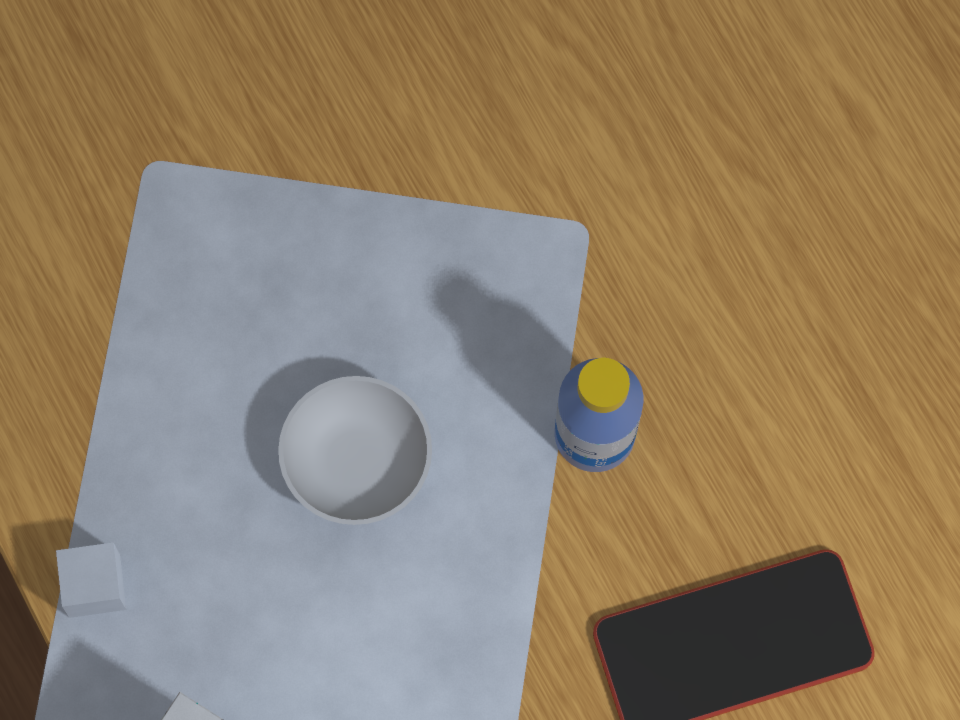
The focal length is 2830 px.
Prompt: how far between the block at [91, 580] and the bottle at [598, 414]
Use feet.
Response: 1.1

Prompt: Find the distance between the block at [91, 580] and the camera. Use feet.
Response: 5.6

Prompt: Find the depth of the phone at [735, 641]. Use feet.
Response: 5.6

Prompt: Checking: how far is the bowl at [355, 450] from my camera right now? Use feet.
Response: 5.7

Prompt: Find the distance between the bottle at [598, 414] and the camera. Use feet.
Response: 5.4

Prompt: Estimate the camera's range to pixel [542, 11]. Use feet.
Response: 6.0

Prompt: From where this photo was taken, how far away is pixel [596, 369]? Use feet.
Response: 5.4

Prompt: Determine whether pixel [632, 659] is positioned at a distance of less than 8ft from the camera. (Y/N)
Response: Y

